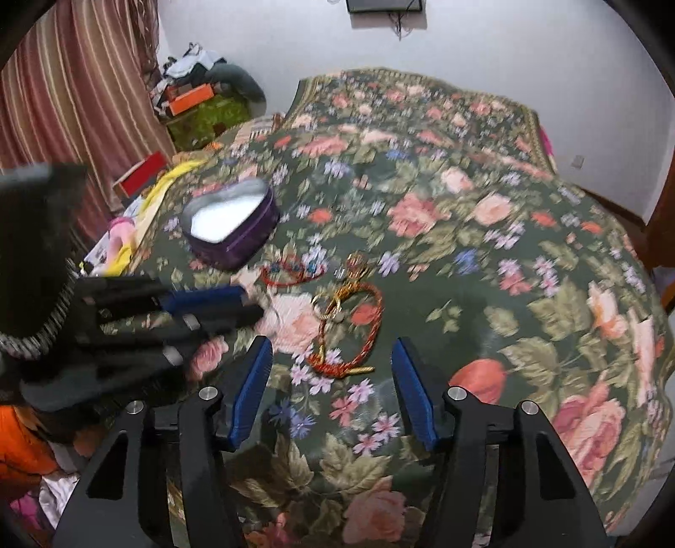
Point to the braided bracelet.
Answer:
[350,333]

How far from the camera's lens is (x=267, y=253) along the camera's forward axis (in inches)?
8.75

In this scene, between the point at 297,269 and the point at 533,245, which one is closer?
the point at 533,245

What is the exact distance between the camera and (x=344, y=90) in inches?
23.73

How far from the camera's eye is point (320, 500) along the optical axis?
0.09m

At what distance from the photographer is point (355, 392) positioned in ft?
0.41

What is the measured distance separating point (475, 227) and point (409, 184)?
0.311ft

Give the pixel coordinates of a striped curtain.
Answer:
[76, 106]

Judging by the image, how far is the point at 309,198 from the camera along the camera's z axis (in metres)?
0.26

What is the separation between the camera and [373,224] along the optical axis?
0.23 m

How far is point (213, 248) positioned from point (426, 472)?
212mm

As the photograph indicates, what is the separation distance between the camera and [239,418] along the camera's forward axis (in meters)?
0.06

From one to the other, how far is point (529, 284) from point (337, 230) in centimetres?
16.6

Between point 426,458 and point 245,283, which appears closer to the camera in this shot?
point 426,458

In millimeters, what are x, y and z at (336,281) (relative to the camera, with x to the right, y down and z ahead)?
(6, 2, 194)

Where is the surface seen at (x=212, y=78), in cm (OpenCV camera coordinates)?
(-71.3, -122.8, 112.7)

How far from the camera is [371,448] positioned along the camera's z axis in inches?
4.06

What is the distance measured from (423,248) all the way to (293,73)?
1.71m

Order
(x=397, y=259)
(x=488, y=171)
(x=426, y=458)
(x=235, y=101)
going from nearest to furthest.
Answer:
1. (x=426, y=458)
2. (x=397, y=259)
3. (x=488, y=171)
4. (x=235, y=101)
